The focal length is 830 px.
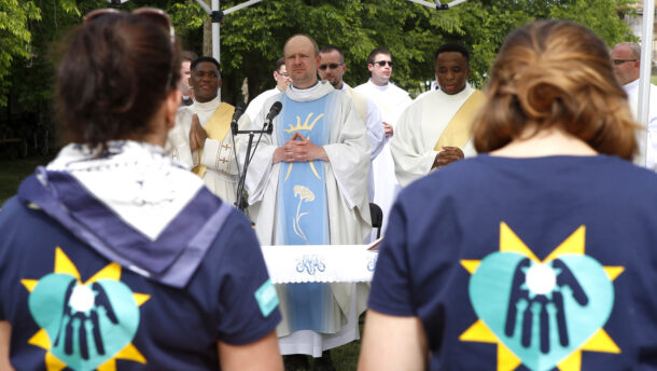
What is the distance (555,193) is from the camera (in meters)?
1.55

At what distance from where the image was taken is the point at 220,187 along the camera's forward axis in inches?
231

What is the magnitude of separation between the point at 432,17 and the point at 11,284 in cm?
1741

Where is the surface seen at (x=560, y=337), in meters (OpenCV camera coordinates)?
(0.44, 0.29, 1.57)

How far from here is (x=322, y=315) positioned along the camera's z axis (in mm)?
5562

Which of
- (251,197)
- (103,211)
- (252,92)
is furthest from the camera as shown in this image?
(252,92)

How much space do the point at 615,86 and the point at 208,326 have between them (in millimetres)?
913

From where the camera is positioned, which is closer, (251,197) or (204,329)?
(204,329)

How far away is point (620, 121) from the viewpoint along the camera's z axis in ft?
5.30

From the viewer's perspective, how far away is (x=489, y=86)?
171 cm

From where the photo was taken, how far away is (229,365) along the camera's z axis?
1.62 metres

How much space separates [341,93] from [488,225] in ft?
14.2

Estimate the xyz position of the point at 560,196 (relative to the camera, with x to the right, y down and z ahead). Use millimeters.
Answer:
(433, 21, 1554)

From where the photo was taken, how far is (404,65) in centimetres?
1850

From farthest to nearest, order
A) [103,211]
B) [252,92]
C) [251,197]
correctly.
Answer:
[252,92] > [251,197] > [103,211]

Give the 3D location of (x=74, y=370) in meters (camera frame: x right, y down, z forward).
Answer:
(-0.48, 0.35, 1.57)

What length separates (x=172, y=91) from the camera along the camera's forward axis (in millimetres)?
1618

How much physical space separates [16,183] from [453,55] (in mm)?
16691

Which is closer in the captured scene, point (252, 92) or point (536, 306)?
point (536, 306)

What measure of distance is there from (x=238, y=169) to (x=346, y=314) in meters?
1.22

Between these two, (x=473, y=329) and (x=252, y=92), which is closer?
(x=473, y=329)

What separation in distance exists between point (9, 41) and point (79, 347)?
42.6 ft

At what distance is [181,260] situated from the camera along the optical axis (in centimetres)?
152
